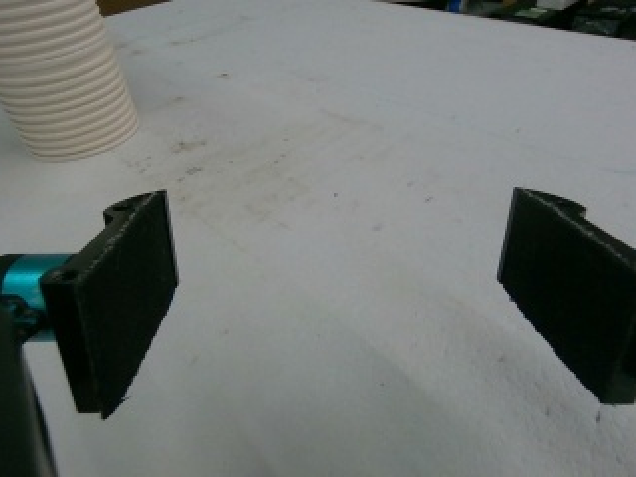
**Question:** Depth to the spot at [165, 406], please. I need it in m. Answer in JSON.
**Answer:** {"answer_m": 0.132}

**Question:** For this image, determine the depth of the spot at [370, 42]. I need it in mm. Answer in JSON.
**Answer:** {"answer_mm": 383}

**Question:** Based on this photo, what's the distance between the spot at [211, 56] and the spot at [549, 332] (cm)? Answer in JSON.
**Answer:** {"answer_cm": 37.2}

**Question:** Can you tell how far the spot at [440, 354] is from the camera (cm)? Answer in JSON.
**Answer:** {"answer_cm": 14.1}

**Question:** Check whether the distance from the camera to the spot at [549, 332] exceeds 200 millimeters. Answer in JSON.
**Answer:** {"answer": false}

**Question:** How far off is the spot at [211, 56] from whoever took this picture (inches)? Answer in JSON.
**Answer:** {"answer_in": 15.1}

